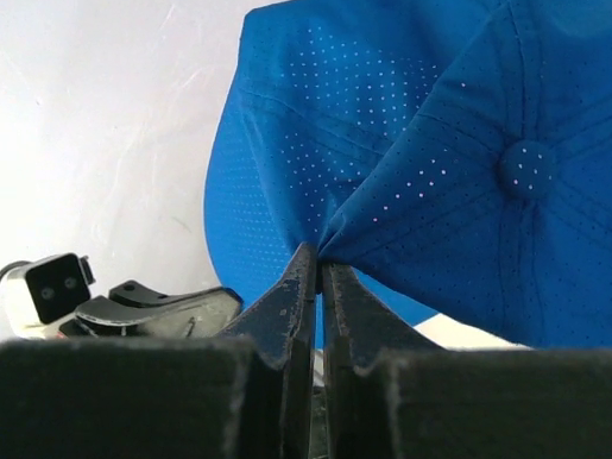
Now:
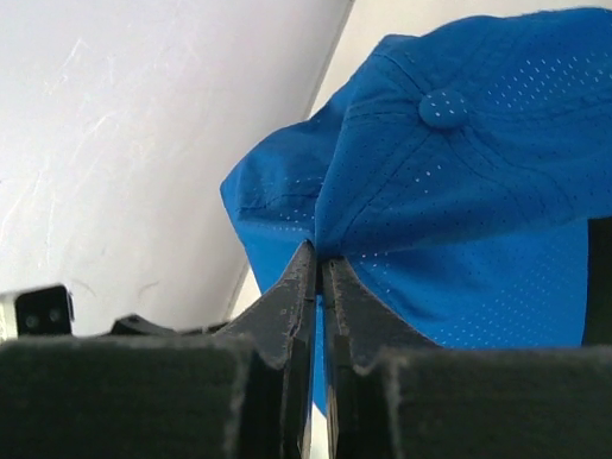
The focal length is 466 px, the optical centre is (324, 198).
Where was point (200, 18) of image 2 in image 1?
out of view
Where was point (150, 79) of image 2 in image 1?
[231, 38]
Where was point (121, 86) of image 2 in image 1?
[208, 44]
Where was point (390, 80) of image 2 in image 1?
moved
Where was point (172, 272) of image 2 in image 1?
hidden
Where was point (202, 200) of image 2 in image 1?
hidden
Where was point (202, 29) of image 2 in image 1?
out of view
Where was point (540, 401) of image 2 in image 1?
on the gripper
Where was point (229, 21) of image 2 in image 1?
out of view
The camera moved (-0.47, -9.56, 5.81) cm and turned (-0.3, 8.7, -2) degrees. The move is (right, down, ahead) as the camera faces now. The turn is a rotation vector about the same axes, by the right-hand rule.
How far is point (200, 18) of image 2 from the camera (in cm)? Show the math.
In image 1: out of view, so can't triangulate
Depth by eye ≈ 64.6 cm
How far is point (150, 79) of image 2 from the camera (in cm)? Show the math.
In image 1: (231, 38)
Lens distortion: small
Corrected for the turn = (231, 38) rotated by (0.3, -8.7, 2) degrees = (160, 24)
Parallax in y = 24 - 79 = -55 px
Pixels from centre = 24 - 198 = -174 px
Depth = (focal length × move down - pixels from centre × move ahead) / parallax = (466 × (-9.56) - (-174) × 5.81) / (-55) = (-4454.96 - (-1010.94)) / (-55) = -3444.02 / (-55) = 62.6 cm
